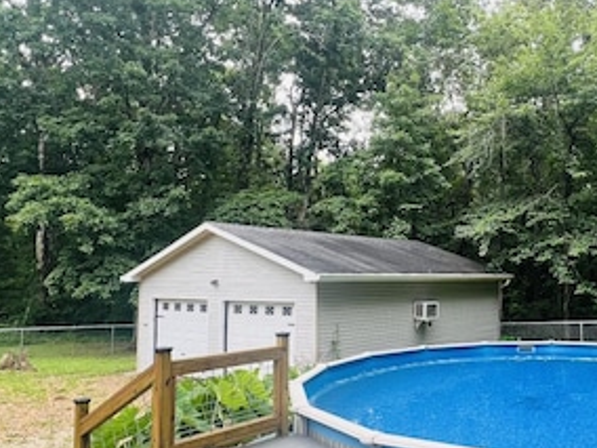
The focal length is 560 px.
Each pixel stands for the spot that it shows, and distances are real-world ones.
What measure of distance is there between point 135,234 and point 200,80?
5.56 meters

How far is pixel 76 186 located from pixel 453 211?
11.0 m

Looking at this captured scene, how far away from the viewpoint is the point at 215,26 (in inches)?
856

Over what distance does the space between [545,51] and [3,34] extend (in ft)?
49.5

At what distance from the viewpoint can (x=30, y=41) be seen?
1891 cm

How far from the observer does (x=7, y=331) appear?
1630 cm

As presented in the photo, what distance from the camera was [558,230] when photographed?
13.5m

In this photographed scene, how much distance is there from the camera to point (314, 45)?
2116 centimetres

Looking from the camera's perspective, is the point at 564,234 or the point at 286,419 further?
the point at 564,234

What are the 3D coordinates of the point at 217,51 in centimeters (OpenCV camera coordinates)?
(-248, -611, 2152)

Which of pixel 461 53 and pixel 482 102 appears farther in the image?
pixel 461 53

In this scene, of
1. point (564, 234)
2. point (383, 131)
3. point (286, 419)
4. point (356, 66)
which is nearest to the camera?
point (286, 419)

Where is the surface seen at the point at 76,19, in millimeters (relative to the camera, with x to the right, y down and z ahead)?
(-6062, -5979, 18951)

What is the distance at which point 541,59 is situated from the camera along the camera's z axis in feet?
45.3

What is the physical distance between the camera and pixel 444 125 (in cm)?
1886

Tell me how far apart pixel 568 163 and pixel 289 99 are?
11.8 meters

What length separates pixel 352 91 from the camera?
863 inches

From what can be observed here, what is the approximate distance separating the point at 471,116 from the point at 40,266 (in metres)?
14.1

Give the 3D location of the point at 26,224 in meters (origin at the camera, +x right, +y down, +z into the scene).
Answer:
(-6.66, 0.04, 16.98)

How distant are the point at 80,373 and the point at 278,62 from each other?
13.0 m

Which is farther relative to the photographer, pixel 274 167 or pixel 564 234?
pixel 274 167

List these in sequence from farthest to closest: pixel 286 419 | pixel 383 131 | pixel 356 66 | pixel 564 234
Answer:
pixel 356 66, pixel 383 131, pixel 564 234, pixel 286 419

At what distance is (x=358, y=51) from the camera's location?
2104cm
